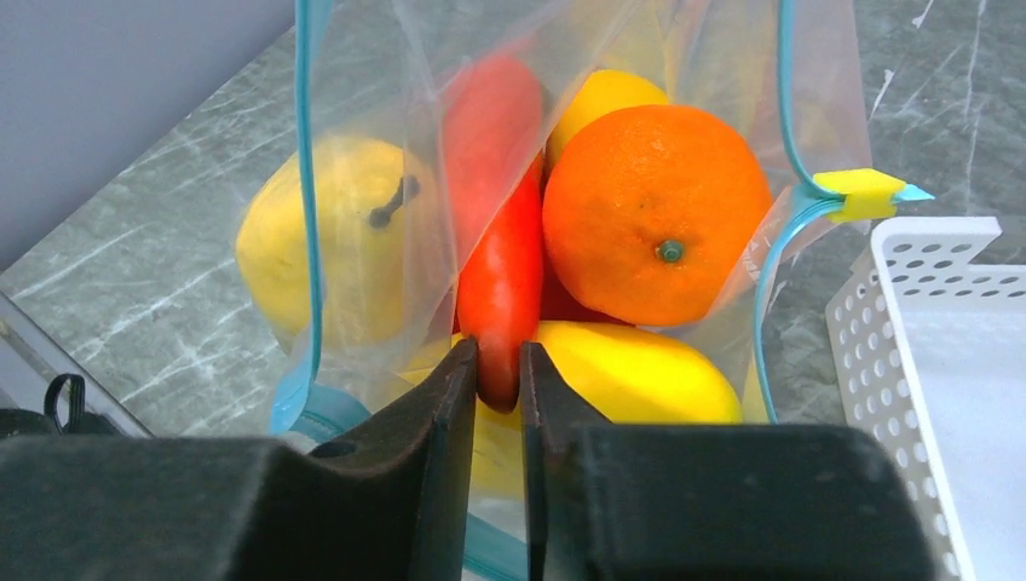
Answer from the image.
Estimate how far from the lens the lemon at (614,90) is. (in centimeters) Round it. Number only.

19

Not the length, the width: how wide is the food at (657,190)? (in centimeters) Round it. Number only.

6

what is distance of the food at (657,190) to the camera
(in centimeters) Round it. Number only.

15

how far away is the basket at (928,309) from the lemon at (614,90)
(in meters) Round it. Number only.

0.28

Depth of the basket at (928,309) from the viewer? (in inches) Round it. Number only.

13

